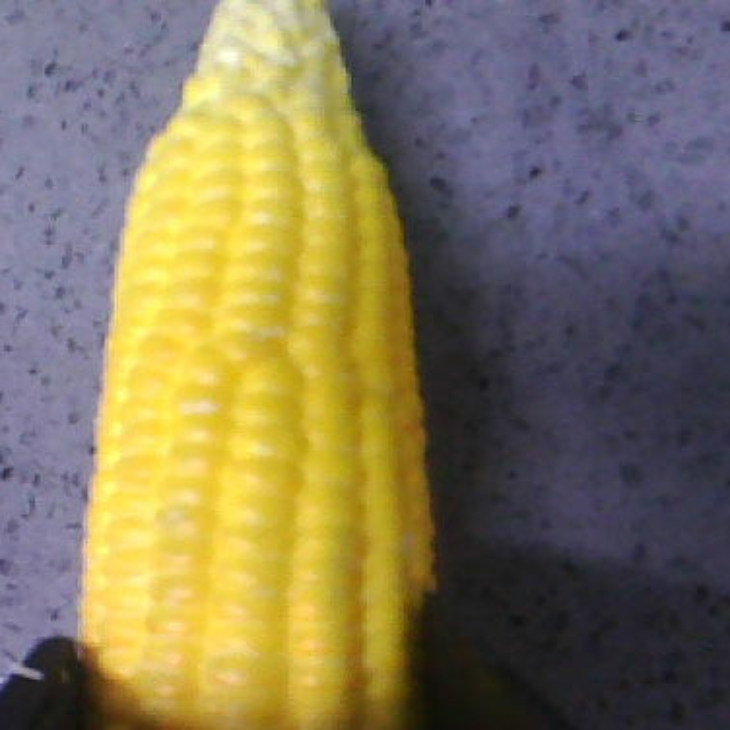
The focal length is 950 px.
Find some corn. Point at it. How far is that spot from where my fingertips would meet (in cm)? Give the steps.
Where the fingertips would meet: at (264, 705), depth ≈ 11.7 cm
Corn: at (257, 577), depth ≈ 10.1 cm
Forward = object depth - fingertip depth = 10.1 - 11.7 = -1.6 cm
Right of the fingertips ≈ -0.1 cm
Down from the fingertips ≈ -1.8 cm
Distance = sqrt(forward^2 + right^2 + down^2) = sqrt((-1.6)^2 + (-0.1)^2 + (-1.8)^2) = 2.4 cm
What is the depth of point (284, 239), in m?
0.116
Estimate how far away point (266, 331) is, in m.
0.111
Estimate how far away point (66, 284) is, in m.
0.171
